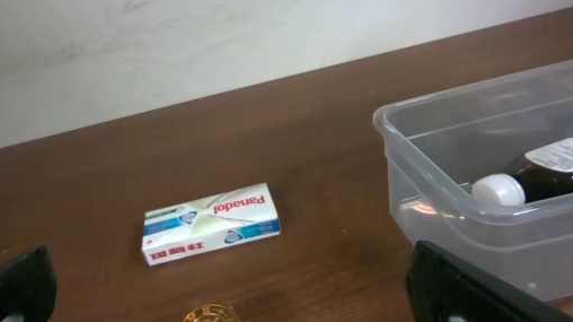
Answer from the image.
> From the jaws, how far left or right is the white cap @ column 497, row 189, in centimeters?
right: 20.4 centimeters
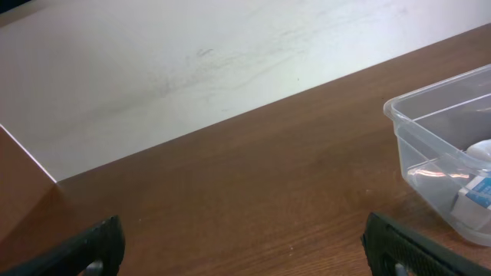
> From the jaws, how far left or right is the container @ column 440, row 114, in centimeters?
right: 22.0 centimeters
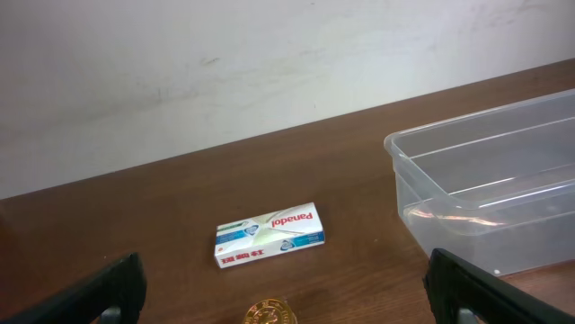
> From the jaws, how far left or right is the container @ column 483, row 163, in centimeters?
right: 22.4 centimeters
